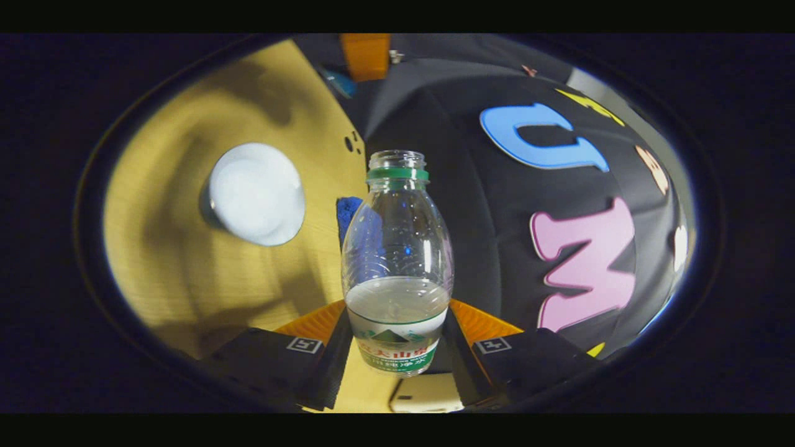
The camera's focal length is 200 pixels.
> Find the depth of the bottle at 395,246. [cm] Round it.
Maybe 10cm.
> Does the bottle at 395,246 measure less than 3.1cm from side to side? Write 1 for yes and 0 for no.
0
